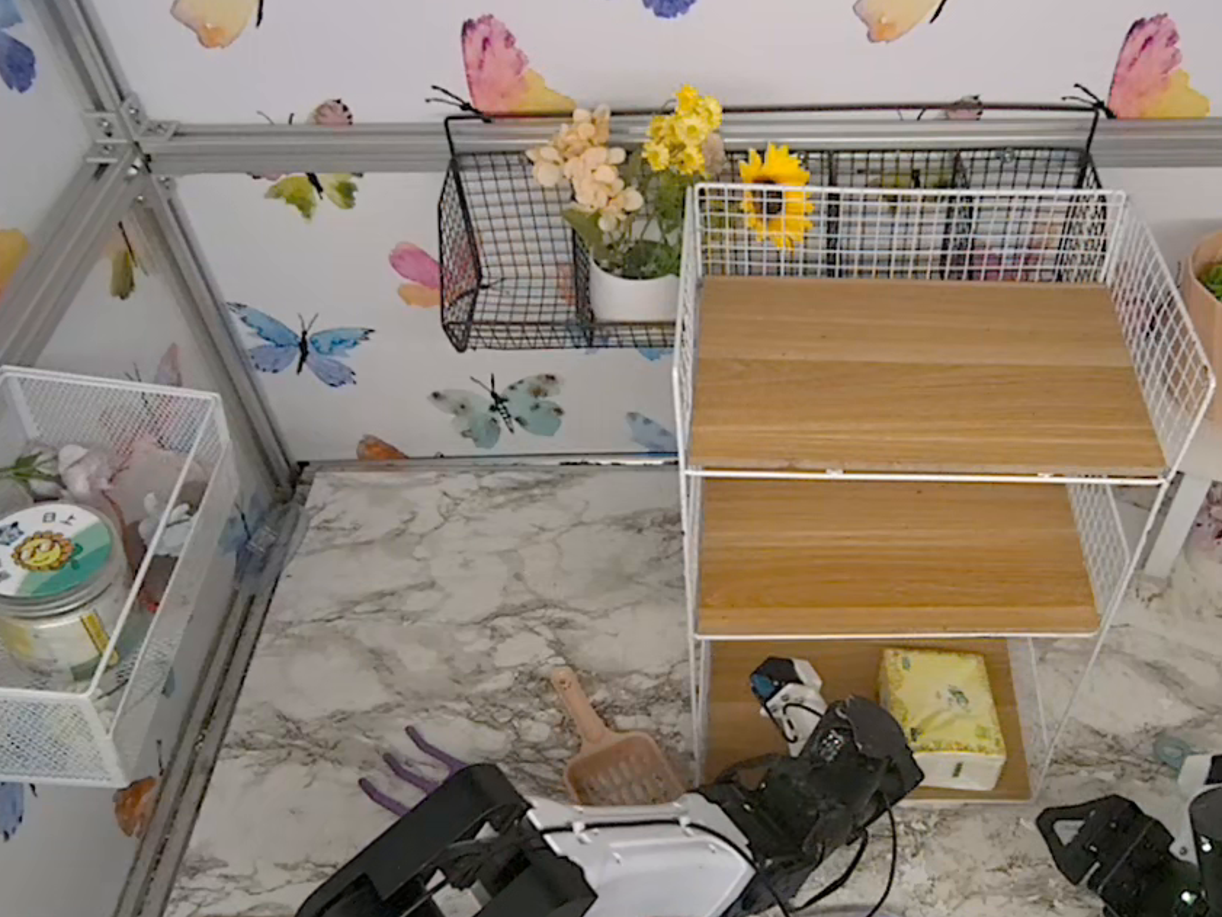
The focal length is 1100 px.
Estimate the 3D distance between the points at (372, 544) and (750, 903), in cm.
67.2
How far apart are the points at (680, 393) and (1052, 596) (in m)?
0.335
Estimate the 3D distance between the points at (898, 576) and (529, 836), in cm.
38.1
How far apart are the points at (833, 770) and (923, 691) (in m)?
0.281
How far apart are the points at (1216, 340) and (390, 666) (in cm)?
79.8
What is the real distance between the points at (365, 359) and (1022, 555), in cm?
72.2
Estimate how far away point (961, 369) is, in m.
0.719
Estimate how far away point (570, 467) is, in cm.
126.5
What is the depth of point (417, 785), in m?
0.981
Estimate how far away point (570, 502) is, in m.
1.210
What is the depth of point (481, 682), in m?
1.058
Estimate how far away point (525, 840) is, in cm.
53.0
